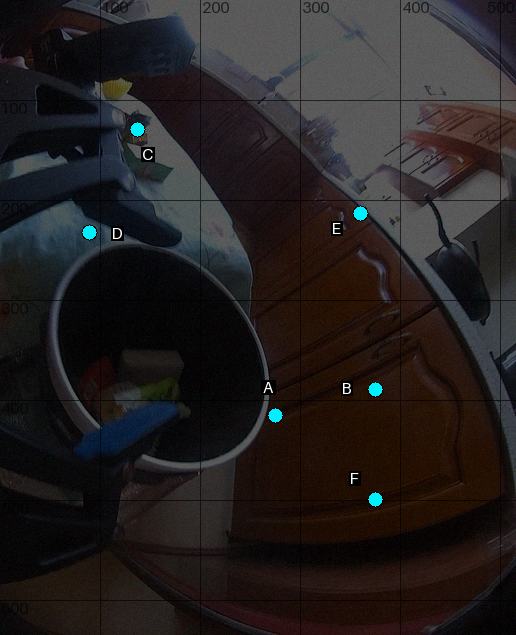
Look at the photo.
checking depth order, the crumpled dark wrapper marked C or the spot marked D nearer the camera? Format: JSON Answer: {"value": "spot marked D"}
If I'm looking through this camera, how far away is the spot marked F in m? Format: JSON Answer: {"value_m": 0.333}
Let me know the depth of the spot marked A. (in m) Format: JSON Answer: {"value_m": 0.675}
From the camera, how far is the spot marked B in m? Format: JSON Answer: {"value_m": 0.483}
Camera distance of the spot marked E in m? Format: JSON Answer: {"value_m": 0.845}
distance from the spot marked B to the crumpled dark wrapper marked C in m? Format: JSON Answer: {"value_m": 0.714}
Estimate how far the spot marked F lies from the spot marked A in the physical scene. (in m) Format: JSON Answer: {"value_m": 0.388}
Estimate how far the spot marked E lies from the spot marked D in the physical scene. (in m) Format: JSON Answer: {"value_m": 0.979}
